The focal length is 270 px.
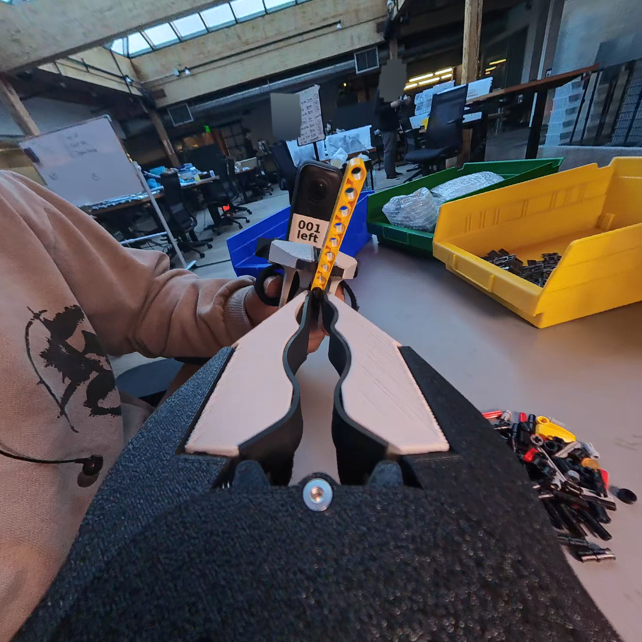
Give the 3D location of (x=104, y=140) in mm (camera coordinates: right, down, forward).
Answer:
(-1869, -1560, 2326)

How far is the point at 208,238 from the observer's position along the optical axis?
13.975 ft

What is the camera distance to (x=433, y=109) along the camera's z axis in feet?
10.727

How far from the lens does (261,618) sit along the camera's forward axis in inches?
1.50

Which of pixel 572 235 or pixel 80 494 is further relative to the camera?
pixel 572 235

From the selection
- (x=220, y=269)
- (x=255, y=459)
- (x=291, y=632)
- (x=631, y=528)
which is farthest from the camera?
(x=220, y=269)

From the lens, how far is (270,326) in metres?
0.106

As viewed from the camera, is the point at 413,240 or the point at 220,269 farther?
the point at 220,269

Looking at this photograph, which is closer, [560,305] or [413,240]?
[560,305]

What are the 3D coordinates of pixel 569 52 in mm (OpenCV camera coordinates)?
(3676, -3974, 3989)

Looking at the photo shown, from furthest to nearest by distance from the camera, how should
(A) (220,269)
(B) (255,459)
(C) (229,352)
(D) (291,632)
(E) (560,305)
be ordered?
(A) (220,269) → (E) (560,305) → (C) (229,352) → (B) (255,459) → (D) (291,632)

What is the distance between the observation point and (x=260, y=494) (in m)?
0.052

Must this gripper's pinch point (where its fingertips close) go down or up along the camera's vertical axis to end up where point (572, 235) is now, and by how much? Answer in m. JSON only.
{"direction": "up", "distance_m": 0.127}

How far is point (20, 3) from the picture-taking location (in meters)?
3.520

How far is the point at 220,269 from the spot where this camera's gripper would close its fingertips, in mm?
3150

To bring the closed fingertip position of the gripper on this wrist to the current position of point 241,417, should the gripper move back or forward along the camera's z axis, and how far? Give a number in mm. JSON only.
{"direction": "back", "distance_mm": 82}

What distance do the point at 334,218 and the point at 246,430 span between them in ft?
0.314

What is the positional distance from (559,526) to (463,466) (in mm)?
169

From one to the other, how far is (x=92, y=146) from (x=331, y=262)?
3.325 metres

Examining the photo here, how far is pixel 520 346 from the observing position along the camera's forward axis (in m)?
0.279

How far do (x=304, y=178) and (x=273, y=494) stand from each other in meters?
0.269

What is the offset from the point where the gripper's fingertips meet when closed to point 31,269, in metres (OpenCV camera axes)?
(-0.259, -0.032, 0.088)

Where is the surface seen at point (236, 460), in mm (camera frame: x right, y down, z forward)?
(-20, 32, 62)

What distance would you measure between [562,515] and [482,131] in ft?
14.395

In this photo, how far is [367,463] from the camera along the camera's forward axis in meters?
0.072

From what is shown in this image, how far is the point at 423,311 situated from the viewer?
0.366 metres

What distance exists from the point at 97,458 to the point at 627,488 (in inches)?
15.12
